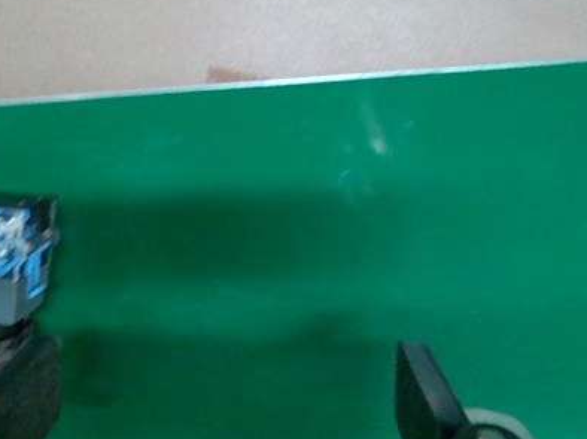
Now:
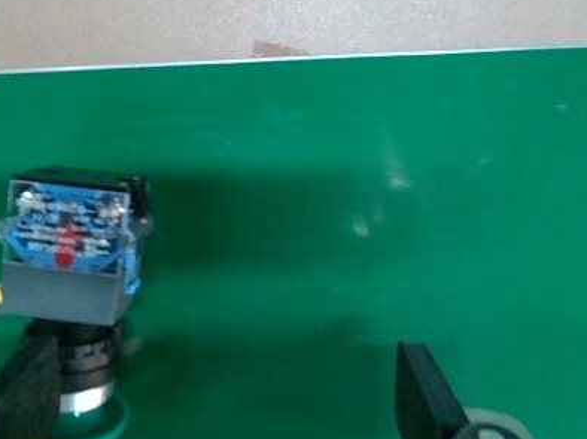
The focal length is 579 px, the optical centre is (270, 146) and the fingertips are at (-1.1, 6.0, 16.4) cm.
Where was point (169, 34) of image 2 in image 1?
[132, 64]
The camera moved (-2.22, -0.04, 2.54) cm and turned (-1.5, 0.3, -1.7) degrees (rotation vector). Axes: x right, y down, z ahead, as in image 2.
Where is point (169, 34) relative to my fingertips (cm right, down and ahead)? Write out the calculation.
In image 1: (132, 64)
Lens distortion: small
Corrected for the turn = (132, 64) rotated by (1.5, -0.3, 1.7) degrees = (131, 44)
Shift in x = 131 − 169 = -38 px
Pixels from centre = 131 − 270 = -139 px
Depth = (focal length × move right − pixels from centre × move ahead) / shift = (579 × (-2.22) − (-139) × 2.54) / (-38) = (-1285.38 − (-353.06)) / (-38) = -932.32 / (-38) = 24.5 cm
Right of the camera = (x − centre x) × depth / focal length = (169 − 270) × 24.5 / 579 = -4.3 cm
Down from the camera = (y − centre y) × depth / focal length = (34 − 146) × 24.5 / 579 = -4.7 cm
Offset = (right, down, depth) − fingertips = (-4.3, -4.7, 24.5) − (-1.1, 6.0, 16.4) = (-3.2, -10.7, 8.1) cm
If I closed now, would that point be between the fingertips? no
